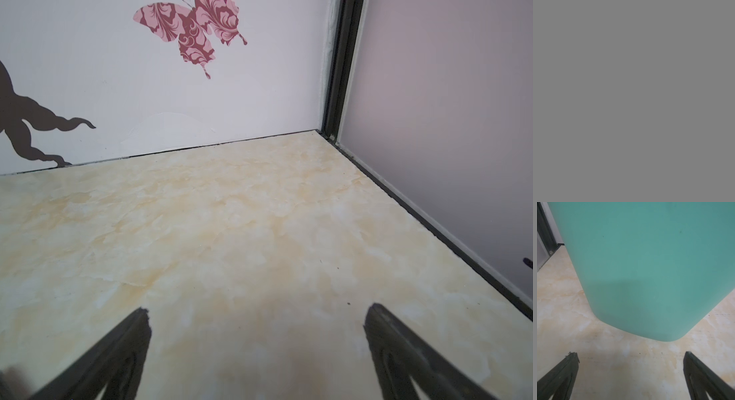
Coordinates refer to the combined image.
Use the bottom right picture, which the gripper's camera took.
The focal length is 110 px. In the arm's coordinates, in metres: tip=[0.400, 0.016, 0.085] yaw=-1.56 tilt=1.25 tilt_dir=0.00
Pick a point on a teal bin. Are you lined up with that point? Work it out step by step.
Teal bin: at (657, 270)
Going straight down, the gripper lands at: (625, 380)
Gap right in the picture ≈ 0.019 m
Gap up in the picture ≈ 0.039 m
Picture right, in the arm's axes = (cos(yaw), sin(yaw)) = (cos(-1.56), sin(-1.56)) = (0.011, -1.000)
Picture up, in the arm's axes = (-sin(yaw), cos(yaw)) = (1.000, 0.011)
Move = gap right · picture right + gap up · picture up = 0.019 · (0.011, -1.000) + 0.039 · (1.000, 0.011) = (0.039, -0.019) m
Goal = tip + move = (0.400, 0.016) + (0.039, -0.019) = (0.439, -0.003) m
Length of the move = √(0.039² + (-0.019)²) = 0.043 m
Lined up (within 0.02 m)? 0.043 ≥ 0.02, so no
